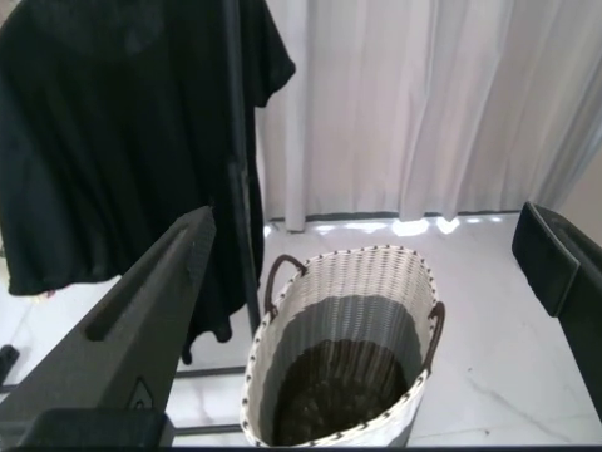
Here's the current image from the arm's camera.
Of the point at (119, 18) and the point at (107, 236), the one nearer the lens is the point at (119, 18).
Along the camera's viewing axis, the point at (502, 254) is 160.3 centimetres out.
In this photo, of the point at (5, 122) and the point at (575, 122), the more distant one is the point at (575, 122).
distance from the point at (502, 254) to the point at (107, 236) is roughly 150.7 centimetres
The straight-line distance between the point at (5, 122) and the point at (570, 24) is 160.6 centimetres.
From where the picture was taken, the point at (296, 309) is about 92.4 centimetres away.
